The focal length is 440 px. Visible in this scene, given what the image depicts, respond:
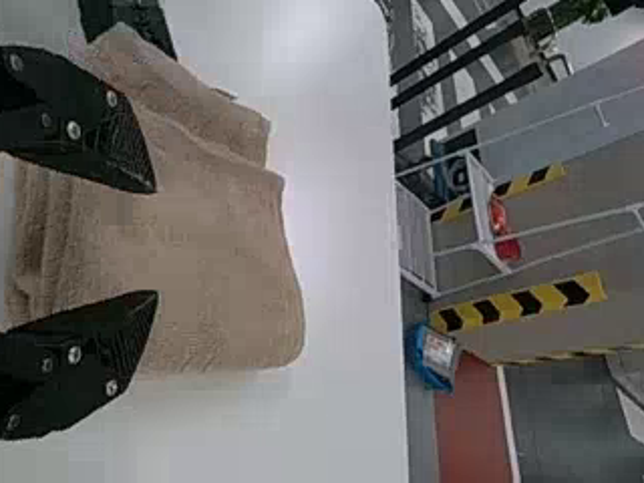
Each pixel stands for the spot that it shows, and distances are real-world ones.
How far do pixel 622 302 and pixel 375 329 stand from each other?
1.879 meters

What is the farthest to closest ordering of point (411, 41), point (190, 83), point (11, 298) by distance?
point (411, 41), point (190, 83), point (11, 298)

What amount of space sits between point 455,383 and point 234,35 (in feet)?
7.557

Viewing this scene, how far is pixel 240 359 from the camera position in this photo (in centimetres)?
27.4

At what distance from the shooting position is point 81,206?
22.3cm

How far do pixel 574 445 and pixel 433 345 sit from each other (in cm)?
243.8

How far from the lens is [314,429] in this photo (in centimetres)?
35.8

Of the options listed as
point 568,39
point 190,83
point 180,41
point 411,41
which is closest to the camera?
point 190,83

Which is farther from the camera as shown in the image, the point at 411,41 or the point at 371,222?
the point at 411,41

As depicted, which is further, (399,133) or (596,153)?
(399,133)

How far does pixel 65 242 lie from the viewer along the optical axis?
0.720ft

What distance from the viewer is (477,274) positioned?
7.143 feet

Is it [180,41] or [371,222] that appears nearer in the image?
[180,41]

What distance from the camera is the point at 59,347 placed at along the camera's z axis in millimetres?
133

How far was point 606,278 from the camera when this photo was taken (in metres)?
1.824

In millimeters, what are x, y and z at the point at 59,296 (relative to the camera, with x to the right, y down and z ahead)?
(-131, 28, 213)

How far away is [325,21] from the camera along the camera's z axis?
611 mm

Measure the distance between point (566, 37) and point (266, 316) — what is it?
33.815 feet

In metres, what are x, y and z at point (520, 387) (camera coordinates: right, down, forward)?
(1.380, 1.020, 3.082)

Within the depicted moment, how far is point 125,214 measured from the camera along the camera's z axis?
9.57 inches

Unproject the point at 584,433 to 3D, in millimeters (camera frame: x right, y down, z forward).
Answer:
(2283, 1676, 3853)

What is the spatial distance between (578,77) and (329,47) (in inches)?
88.37

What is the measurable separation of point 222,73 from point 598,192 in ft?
6.769
